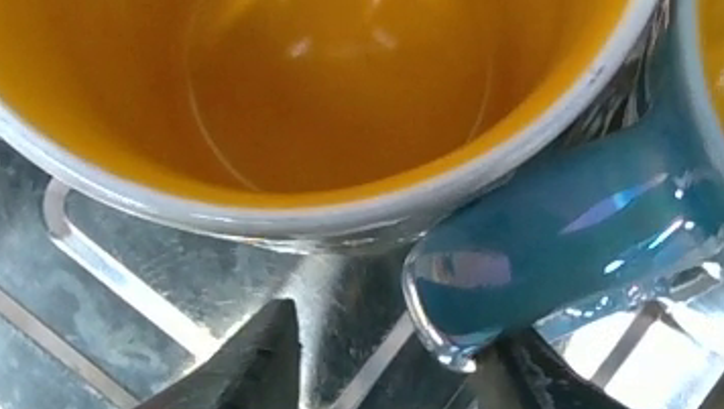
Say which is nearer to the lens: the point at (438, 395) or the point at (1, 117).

point at (1, 117)

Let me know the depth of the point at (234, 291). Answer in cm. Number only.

20.9

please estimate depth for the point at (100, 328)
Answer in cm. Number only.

20.9

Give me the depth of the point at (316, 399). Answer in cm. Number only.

20.6

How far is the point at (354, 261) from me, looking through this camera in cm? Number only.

20.8

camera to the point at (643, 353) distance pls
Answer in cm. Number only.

20.4

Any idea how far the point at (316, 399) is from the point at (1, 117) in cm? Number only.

13.1

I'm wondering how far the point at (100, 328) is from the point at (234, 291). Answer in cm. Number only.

3.2

